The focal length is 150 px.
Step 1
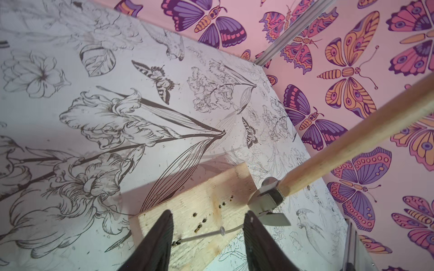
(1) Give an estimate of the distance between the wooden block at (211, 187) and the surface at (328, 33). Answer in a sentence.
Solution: Measured point to point, the wooden block at (211, 187) and the surface at (328, 33) are 28.3 inches apart.
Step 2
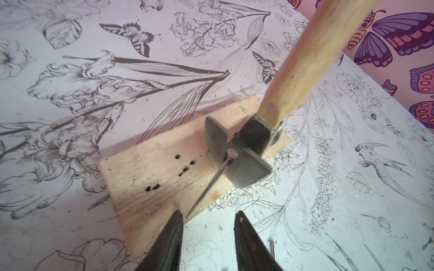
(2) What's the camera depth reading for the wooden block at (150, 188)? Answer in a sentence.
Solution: The wooden block at (150, 188) sits 5.2 inches from the camera.
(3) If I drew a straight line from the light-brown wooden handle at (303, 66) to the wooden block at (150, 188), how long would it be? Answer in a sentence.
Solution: From the light-brown wooden handle at (303, 66) to the wooden block at (150, 188) it is 5.4 inches.
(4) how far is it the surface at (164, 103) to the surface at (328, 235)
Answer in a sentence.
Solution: The straight-line distance between the surface at (164, 103) and the surface at (328, 235) is 10.8 inches.
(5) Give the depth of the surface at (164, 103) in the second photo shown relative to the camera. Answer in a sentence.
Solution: The z-distance from the camera to the surface at (164, 103) in the second photo shown is 8.6 inches.
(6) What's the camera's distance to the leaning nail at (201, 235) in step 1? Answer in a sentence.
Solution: Looking through the camera, the leaning nail at (201, 235) in step 1 is about 7.2 inches away.
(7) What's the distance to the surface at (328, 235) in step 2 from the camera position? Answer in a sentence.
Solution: The surface at (328, 235) in step 2 lies at roughly 7.8 inches from the camera.
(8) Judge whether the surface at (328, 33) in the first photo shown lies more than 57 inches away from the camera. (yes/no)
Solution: No
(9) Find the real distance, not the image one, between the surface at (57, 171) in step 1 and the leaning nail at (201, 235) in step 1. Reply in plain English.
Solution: Straight-line distance, the surface at (57, 171) in step 1 to the leaning nail at (201, 235) in step 1: 6.7 inches.
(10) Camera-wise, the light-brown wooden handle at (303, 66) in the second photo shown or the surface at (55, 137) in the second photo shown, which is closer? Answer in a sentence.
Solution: Between the light-brown wooden handle at (303, 66) in the second photo shown and the surface at (55, 137) in the second photo shown, the lens is nearest to the light-brown wooden handle at (303, 66) in the second photo shown.
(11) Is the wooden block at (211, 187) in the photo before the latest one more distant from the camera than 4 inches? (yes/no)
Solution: Yes
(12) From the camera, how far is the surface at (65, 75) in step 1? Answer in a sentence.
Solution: From the lens, the surface at (65, 75) in step 1 is about 8.0 inches away.
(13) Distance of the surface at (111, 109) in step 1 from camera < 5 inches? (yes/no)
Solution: No
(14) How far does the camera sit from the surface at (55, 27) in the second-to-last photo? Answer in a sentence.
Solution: The distance from the camera to the surface at (55, 27) in the second-to-last photo is 8.7 inches.
